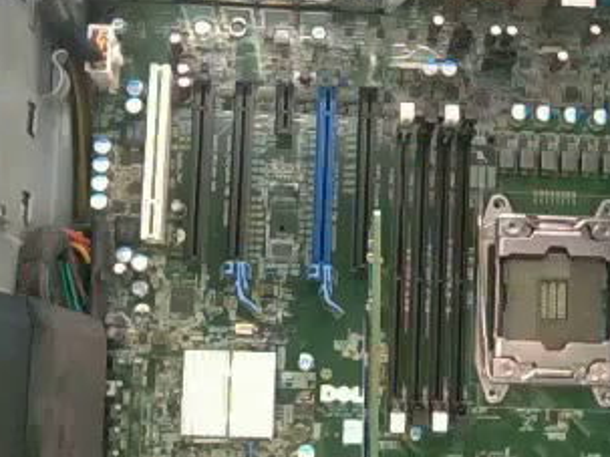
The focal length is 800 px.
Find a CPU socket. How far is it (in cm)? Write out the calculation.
Location: (558, 319)
Edges: (555, 383), (560, 218)
Apparent size = √((560 − 555)² + (383 − 218)²) = 165 px
Physical size ≈ 8.2 cm
Depth = focal length × physical size ÷ apparent size = 800 × 8.2 ÷ 165 = 39.8 cm
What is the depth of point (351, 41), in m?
0.41
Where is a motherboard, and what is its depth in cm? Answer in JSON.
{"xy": [536, 145], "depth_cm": 40.0}
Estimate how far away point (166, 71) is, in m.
0.40
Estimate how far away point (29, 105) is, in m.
0.33
